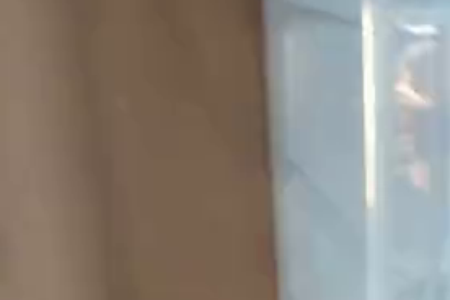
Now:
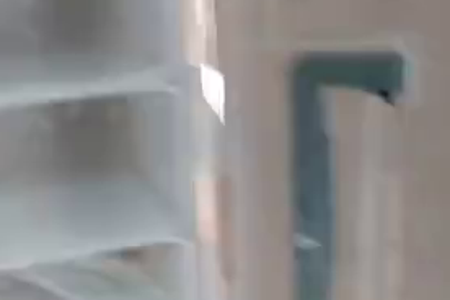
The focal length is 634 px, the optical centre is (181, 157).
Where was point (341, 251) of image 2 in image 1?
out of view
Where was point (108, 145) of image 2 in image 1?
out of view
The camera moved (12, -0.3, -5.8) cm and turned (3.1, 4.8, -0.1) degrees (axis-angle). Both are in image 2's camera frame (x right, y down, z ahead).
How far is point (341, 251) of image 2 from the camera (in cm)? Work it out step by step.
In image 1: out of view, so can't triangulate
Estimated depth ≈ 24.0 cm
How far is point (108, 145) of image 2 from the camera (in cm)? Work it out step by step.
In image 1: out of view, so can't triangulate
Estimated depth ≈ 29.3 cm
